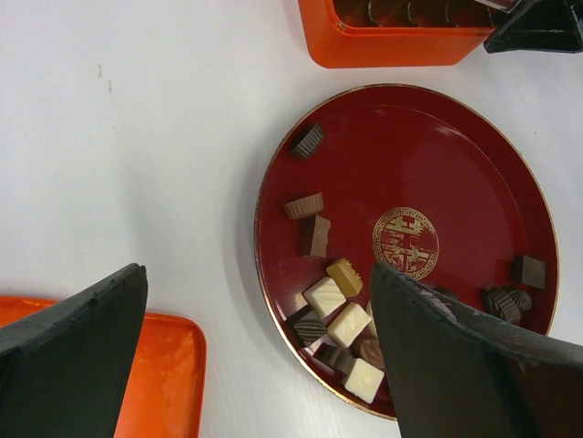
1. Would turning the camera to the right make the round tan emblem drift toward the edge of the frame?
no
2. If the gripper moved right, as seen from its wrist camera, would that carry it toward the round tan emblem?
yes
